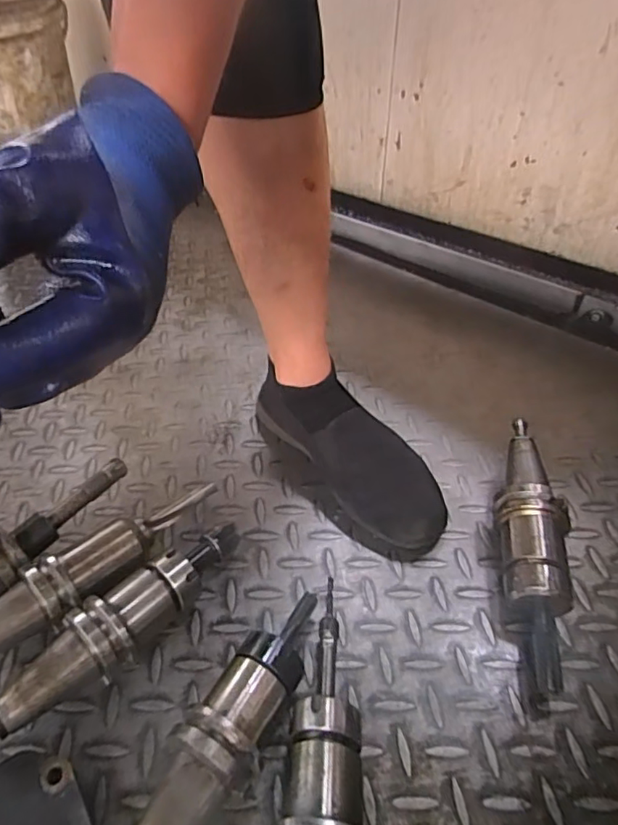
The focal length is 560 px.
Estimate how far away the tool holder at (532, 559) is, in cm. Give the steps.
Opposite edges: (523, 420), (546, 699)
True span ≈ 24.7 cm
Apparent span = √((546 - 523)² + (699 - 420)²) = 280 px
Depth = focal length × true span / apparent span = 560 × 24.7 / 280 = 49.4 cm
